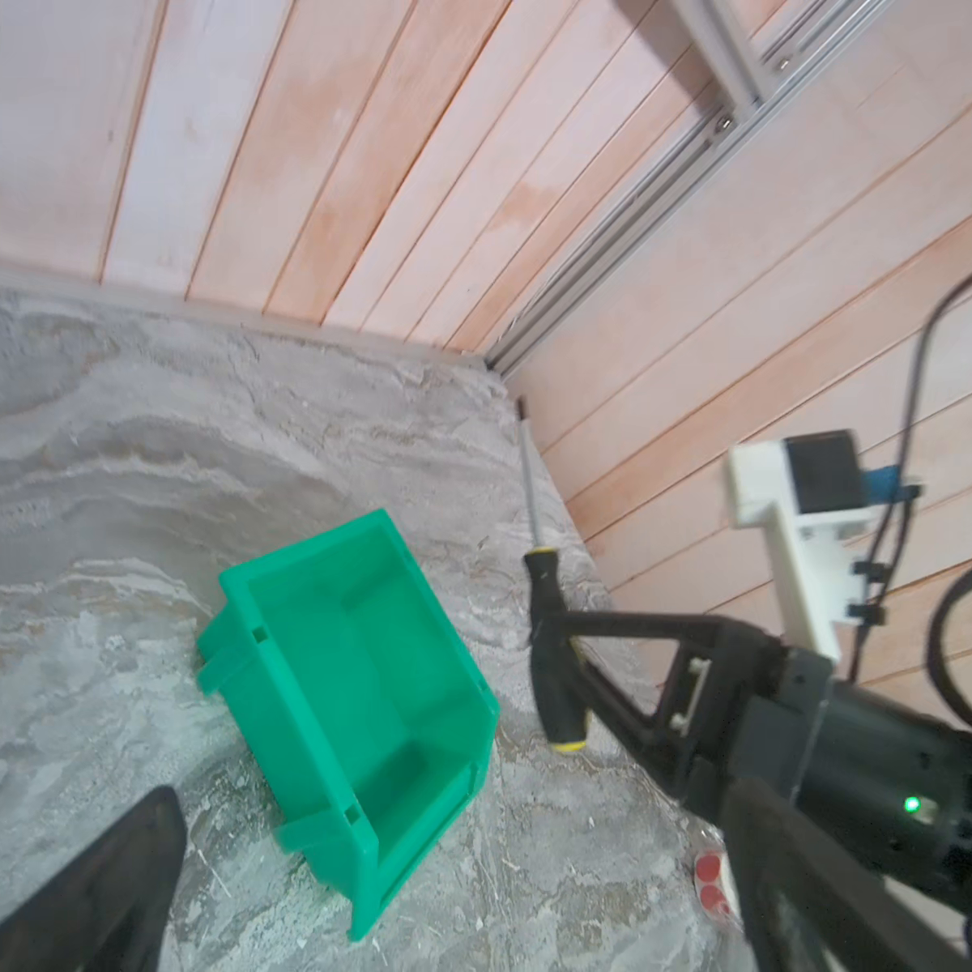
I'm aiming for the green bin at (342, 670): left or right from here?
With respect to the fingers, the green bin is located on the left.
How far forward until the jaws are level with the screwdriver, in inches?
Projected onto the approach axis, the distance from the fingertips to the screwdriver comes to 4.6 inches.
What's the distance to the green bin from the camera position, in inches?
In camera coordinates, the green bin has a depth of 14.4 inches.
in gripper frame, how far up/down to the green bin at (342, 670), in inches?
For the arm to point straight at the green bin at (342, 670), its up/down shift in gripper coordinates is 6.9 inches down.
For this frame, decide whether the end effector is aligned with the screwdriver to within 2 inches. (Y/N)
N
